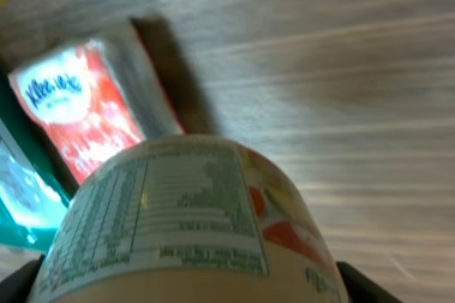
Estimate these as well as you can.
**Question:** Is the package at (88, 88) sitting left or right of the fingertips?
**Answer:** left

**Question:** How far is it, along the gripper's heading, from the fingertips to the package at (88, 88)? In millimeters, please.
**Answer:** 61 millimetres

